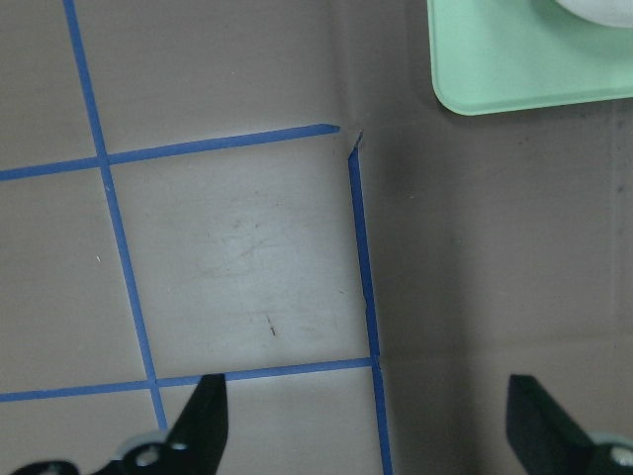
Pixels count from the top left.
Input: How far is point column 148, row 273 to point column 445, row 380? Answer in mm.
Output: 326 mm
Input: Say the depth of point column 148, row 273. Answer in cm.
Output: 47.0 cm
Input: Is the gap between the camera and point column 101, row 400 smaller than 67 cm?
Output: yes
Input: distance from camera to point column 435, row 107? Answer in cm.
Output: 42.6 cm
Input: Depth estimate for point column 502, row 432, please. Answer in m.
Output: 0.487 m
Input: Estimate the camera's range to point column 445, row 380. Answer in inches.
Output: 18.8 in
